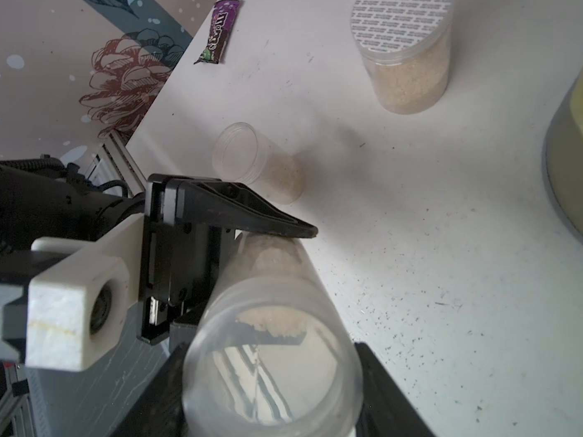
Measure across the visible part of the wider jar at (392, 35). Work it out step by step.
Physical size ≈ 8.4 cm
Opposite edges: (352, 34), (450, 37)
Size in the image = √((450 - 352)² + (37 - 34)²) = 98 px
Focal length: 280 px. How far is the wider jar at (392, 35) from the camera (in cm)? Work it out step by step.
Depth = focal length × physical size / size in the image = 280 × 8.4 / 98 = 24.0 cm
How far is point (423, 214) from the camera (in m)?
0.311
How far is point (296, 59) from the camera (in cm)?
43.9
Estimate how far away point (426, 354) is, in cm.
28.5
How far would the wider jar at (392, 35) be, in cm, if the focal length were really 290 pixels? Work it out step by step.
Depth = focal length × physical size / size in the image = 290 × 8.4 / 98 = 24.9 cm
